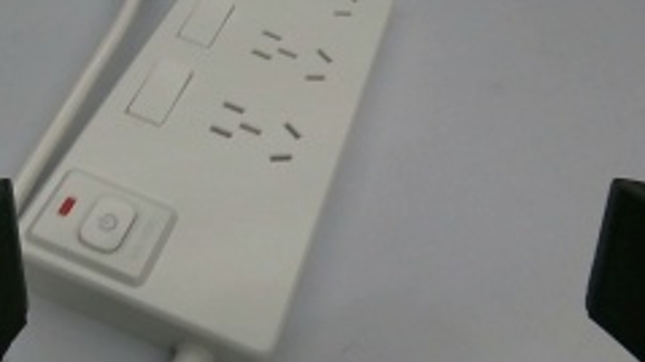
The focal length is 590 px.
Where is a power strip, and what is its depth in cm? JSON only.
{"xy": [168, 217], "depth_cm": 18.6}
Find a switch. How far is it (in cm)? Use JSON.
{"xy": [109, 220], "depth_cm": 18.0}
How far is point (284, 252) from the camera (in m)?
0.190
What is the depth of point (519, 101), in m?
0.289
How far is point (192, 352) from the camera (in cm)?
17.7
